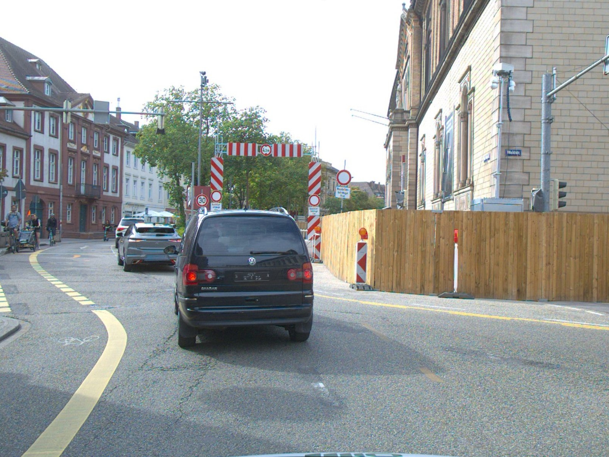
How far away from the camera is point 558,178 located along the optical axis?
17.6m

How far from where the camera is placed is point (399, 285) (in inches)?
607

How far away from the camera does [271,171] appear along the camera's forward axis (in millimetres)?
55409

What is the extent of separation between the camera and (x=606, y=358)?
762 centimetres

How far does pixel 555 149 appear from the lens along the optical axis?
19.5 meters

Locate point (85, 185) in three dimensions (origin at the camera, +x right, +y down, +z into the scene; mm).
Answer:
(-21275, -3988, 60237)

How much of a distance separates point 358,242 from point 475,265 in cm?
306

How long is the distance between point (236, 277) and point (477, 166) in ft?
57.8

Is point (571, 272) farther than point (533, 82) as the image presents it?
No

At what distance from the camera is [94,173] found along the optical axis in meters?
62.3

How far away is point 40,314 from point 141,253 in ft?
23.5

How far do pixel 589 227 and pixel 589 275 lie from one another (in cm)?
107

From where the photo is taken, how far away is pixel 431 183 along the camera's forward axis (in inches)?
1483

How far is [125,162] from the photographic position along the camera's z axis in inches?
2762

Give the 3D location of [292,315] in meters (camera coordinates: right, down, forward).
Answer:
(-0.14, 0.99, 7.41)

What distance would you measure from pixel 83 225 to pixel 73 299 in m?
49.8

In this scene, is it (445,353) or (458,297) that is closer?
(445,353)

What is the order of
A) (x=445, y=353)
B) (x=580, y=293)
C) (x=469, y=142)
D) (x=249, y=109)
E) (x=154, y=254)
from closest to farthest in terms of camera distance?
1. (x=445, y=353)
2. (x=580, y=293)
3. (x=154, y=254)
4. (x=469, y=142)
5. (x=249, y=109)

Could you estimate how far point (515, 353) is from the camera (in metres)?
7.81

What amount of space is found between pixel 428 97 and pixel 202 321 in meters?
33.9

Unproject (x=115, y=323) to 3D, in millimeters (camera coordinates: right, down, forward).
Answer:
(-3030, 1460, 9963)

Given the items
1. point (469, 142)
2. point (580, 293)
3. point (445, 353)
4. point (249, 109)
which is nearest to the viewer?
point (445, 353)

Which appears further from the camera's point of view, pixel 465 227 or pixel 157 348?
pixel 465 227
